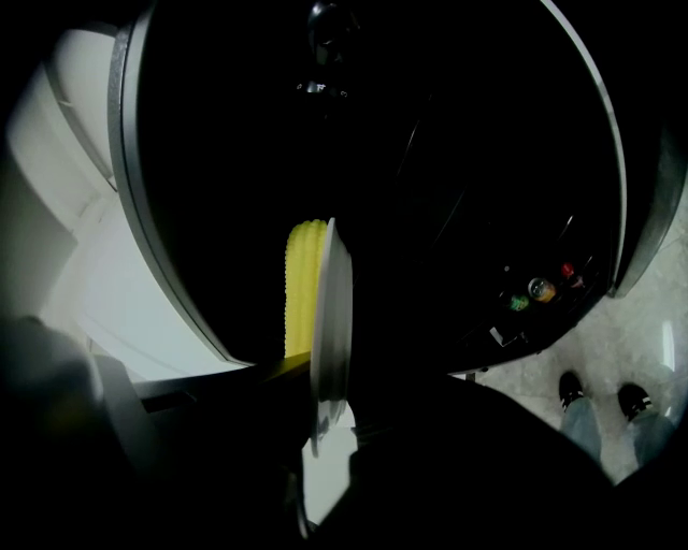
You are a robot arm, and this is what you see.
the spot at pixel column 233, row 362 → the spot at pixel column 491, row 332 length (centimetres): 54.9
how much farther the spot at pixel column 203, row 365 is than the spot at pixel column 233, row 362 (centimetres): 25.9
distance camera to the spot at pixel column 491, row 332 (centimetres): 31.8
